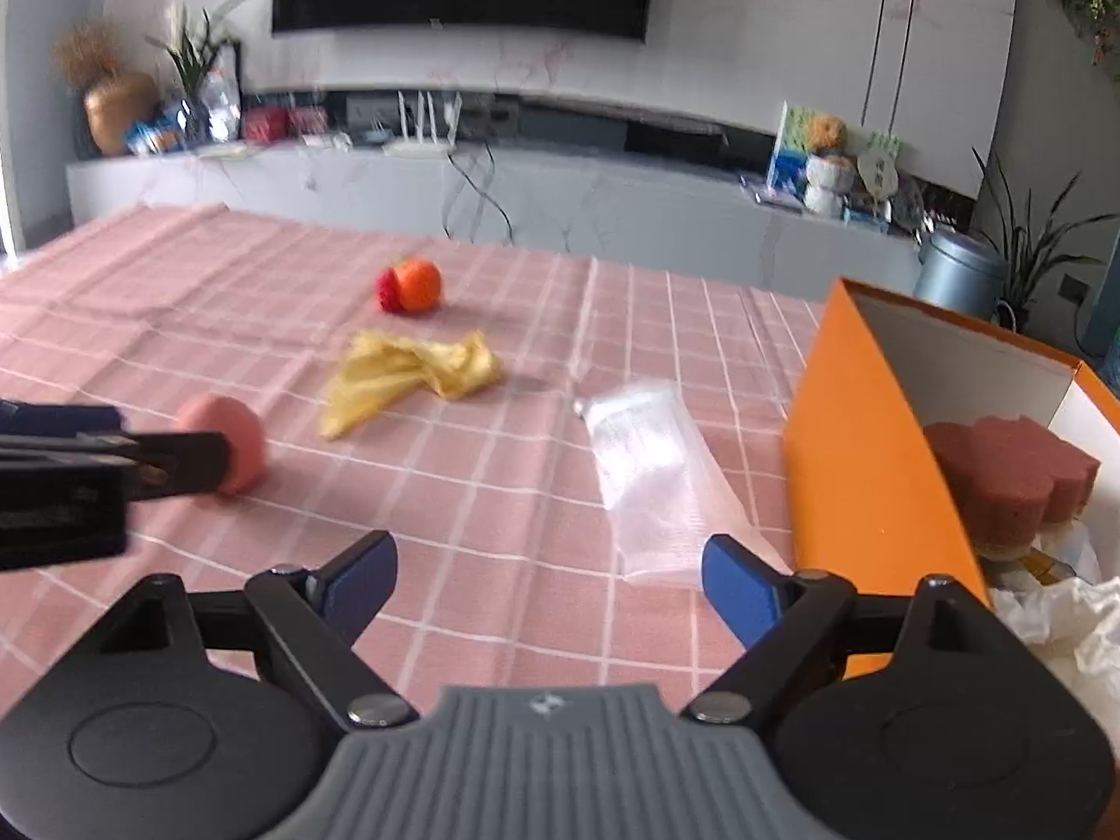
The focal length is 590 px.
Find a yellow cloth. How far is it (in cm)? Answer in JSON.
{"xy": [381, 368], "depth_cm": 37.1}
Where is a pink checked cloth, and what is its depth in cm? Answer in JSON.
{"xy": [148, 308], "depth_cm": 42.8}
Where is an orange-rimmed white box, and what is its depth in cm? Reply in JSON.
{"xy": [856, 414], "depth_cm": 24.1}
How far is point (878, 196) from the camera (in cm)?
144.9
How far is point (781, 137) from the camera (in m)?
1.509
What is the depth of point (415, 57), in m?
1.581
